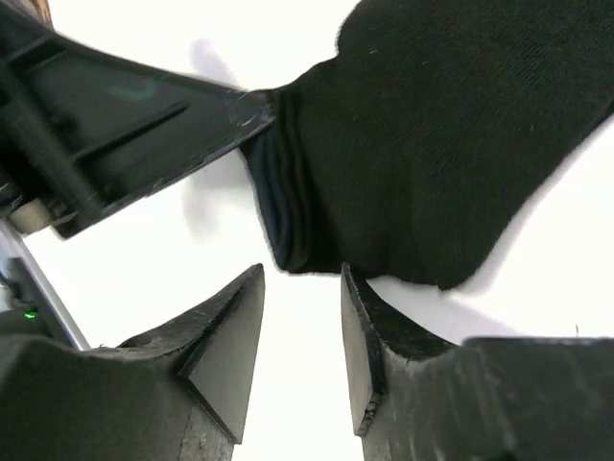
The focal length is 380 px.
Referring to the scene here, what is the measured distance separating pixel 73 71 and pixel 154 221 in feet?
0.43

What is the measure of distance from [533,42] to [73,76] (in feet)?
0.52

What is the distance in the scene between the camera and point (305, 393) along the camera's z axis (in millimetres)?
193

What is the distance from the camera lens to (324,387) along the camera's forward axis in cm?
18.5

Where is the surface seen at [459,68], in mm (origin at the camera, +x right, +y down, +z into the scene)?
(48, -53, 123)

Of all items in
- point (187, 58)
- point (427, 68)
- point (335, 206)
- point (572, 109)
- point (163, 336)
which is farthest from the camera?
point (187, 58)

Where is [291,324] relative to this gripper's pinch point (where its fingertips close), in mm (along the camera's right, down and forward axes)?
(-7, 30, 43)

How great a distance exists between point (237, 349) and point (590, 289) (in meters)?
0.11

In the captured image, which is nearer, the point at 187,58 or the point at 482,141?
the point at 482,141

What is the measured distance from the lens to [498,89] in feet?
0.38

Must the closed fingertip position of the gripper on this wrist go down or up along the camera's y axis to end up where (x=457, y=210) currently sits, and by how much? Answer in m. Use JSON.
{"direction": "up", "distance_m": 0.024}

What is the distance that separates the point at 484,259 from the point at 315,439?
0.13 meters

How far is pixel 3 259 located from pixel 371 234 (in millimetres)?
494

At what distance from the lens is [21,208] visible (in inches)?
4.99

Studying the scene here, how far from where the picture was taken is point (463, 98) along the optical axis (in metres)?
0.12

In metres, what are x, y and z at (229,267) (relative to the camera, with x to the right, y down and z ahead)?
(-0.049, 0.022, 0.216)

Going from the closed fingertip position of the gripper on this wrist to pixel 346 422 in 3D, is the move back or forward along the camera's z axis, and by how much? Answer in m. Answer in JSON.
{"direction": "forward", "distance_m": 0.030}

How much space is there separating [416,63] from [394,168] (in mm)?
37

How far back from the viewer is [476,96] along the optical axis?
12.1 centimetres

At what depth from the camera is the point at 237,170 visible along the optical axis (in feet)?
0.66

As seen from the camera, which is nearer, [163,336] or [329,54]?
[163,336]

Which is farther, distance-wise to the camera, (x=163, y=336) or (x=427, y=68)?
(x=427, y=68)

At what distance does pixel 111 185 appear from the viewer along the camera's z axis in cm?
14.5

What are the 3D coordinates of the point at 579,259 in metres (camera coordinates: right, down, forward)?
(0.082, 0.010, 0.115)

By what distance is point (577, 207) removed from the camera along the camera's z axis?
0.11 metres

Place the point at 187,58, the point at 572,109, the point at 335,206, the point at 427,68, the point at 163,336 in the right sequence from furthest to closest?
the point at 187,58, the point at 335,206, the point at 427,68, the point at 572,109, the point at 163,336

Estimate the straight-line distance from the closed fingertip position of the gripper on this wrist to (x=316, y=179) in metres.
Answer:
0.04
